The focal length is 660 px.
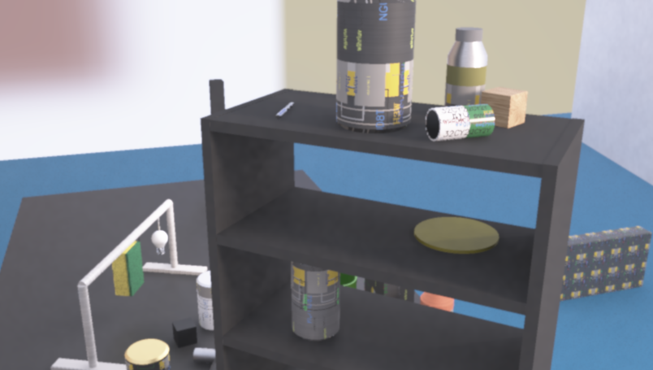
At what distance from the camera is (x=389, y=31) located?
65.6 cm

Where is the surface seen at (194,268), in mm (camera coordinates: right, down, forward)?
(-329, 209, 1651)

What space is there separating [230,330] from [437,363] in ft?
0.876

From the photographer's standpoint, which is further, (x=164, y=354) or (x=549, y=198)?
(x=164, y=354)

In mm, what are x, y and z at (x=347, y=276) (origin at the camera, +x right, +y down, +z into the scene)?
(47, 207, 1497)

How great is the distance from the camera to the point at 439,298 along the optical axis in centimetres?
130.6

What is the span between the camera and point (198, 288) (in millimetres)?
1381

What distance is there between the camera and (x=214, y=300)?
83.2cm

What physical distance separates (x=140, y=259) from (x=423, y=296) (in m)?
0.619

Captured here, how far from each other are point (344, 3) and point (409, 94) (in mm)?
116

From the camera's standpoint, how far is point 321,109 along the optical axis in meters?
0.800

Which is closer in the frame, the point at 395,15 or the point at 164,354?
the point at 395,15

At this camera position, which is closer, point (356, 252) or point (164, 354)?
point (356, 252)

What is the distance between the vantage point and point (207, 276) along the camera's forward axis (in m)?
1.402

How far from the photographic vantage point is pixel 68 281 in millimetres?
1610

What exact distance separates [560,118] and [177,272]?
1.132 metres

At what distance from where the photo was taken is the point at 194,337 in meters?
1.351
